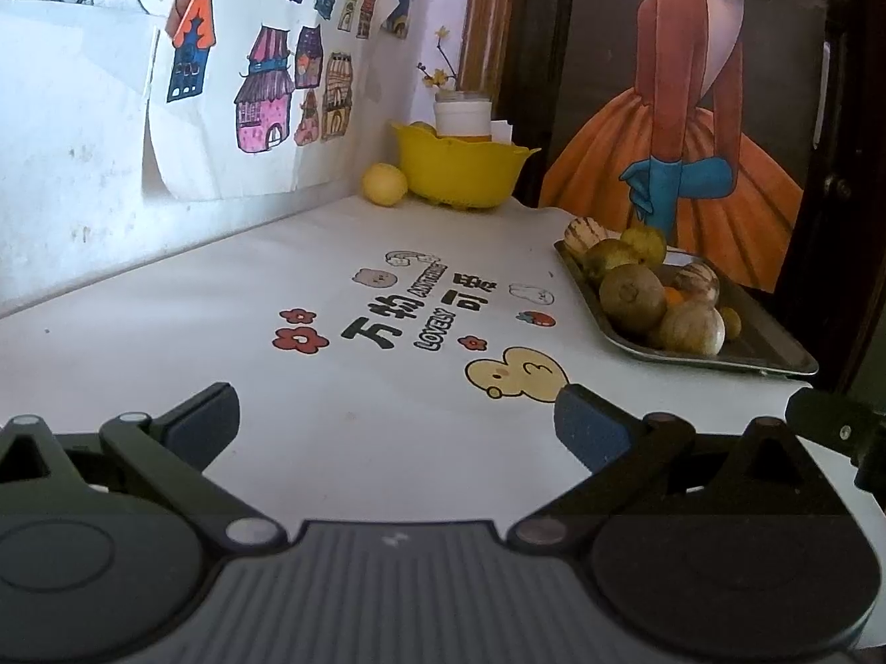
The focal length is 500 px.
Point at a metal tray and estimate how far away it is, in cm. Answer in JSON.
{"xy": [783, 348], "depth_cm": 32.9}
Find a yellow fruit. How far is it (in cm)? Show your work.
Position in the image: (383, 183)
Edges: (363, 175), (405, 195)
Size in the image = sqrt((405 - 363)^2 + (195 - 175)^2) = 47 px
True size ≈ 5.9 cm
Distance from the camera = focal length * true size / size in the image = 500 * 5.9 / 47 = 62.8 cm
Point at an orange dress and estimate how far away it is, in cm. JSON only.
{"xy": [742, 231], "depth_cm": 87.9}
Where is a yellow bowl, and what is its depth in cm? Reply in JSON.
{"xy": [460, 174], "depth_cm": 64.7}
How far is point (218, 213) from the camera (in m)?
0.400
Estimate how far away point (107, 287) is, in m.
0.272
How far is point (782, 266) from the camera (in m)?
0.863
